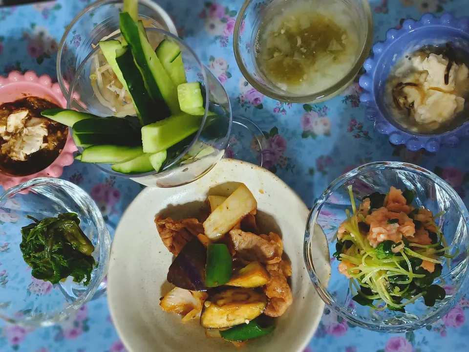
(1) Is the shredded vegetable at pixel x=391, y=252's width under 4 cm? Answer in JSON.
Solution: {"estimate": false}
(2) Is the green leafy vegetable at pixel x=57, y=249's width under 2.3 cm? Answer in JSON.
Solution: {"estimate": false}
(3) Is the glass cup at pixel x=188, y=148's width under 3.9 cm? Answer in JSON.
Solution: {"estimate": false}
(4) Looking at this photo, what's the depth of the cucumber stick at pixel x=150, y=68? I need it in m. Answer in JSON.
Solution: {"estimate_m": 0.346}
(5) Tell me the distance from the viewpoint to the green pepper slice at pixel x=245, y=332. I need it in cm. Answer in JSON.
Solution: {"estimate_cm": 41.1}
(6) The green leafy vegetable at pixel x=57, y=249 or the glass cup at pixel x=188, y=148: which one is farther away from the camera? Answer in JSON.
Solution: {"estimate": "green leafy vegetable"}
